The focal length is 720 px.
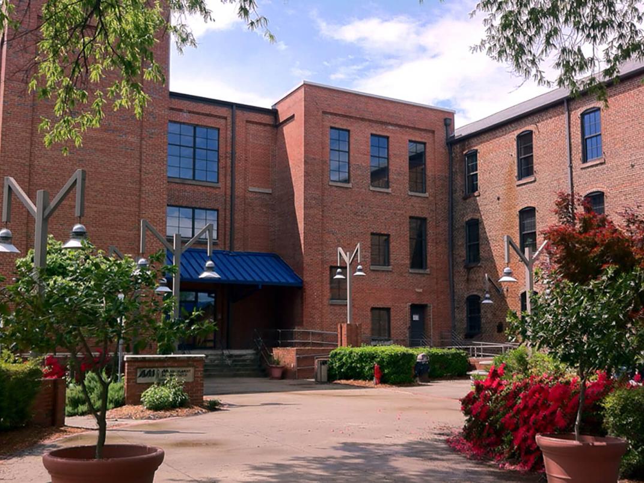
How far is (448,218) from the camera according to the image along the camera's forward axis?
35003mm

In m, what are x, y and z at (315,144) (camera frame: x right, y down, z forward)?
(-0.27, -4.29, 31.69)

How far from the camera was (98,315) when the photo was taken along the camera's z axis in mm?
6011

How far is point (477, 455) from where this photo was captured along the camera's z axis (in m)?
9.79

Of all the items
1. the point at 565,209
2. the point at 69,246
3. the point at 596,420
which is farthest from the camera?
the point at 565,209

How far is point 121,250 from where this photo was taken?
25.4 metres

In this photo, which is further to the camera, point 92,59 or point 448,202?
point 448,202

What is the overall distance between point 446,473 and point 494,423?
1.62 meters

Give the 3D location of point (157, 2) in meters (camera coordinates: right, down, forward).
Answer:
(-2.85, -4.15, 12.43)

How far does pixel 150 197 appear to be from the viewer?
85.5 ft

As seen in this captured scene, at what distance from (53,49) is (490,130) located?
78.5 ft

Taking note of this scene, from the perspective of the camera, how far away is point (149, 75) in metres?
13.0

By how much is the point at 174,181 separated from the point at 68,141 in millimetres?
6906

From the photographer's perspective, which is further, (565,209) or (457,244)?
(457,244)

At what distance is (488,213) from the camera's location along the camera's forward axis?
107 feet

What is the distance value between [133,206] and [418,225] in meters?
14.5

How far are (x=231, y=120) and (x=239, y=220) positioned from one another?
460cm

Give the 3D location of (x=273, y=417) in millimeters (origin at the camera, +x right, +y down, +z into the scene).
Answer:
(-949, 3433, 13953)

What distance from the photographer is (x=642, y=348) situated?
9.97 m

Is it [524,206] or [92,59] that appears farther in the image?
[524,206]

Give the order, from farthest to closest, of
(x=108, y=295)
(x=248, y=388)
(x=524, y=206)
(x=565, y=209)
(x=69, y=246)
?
(x=524, y=206) → (x=248, y=388) → (x=565, y=209) → (x=69, y=246) → (x=108, y=295)

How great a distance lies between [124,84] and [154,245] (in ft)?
43.2

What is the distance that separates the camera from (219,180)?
32.5m
